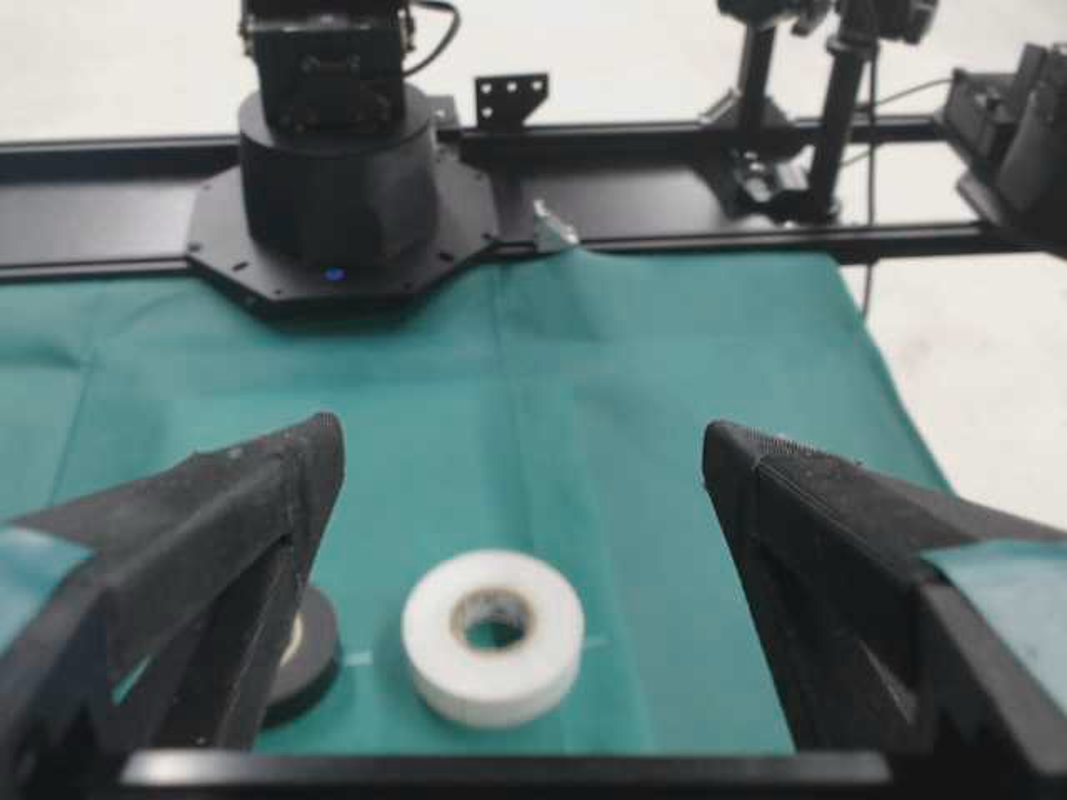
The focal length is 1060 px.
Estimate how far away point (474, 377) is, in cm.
62.0
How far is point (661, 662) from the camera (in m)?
0.473
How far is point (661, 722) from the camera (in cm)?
45.0
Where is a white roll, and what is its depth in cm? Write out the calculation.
Pixel: (484, 687)
Endpoints: (404, 639), (582, 639)
Span in pixels = 582 - 404 = 178 px
Actual span ≈ 7.6 cm
Distance from the camera = focal length × actual span / span in pixels = 1060 × 7.6 / 178 = 45.3 cm
